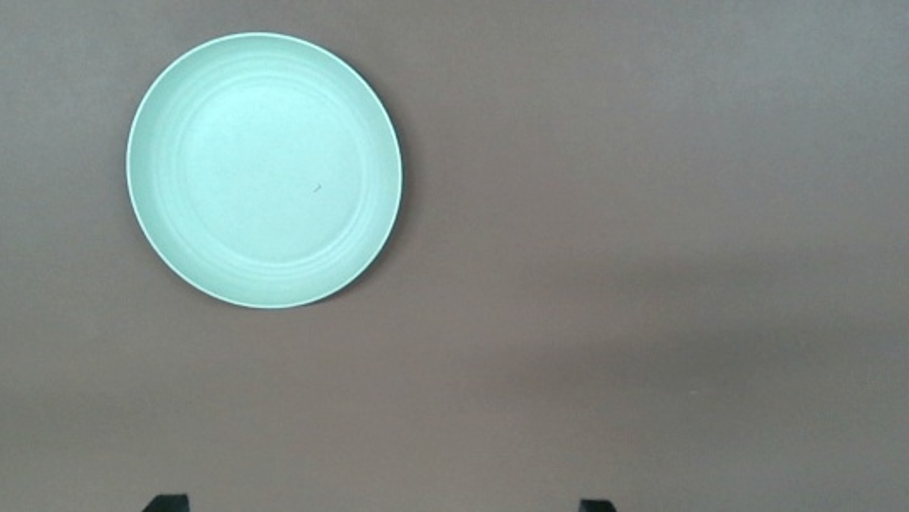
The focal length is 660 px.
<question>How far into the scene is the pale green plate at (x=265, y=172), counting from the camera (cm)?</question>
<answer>The depth is 56.5 cm.</answer>
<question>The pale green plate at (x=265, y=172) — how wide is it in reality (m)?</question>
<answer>Just about 0.226 m.</answer>
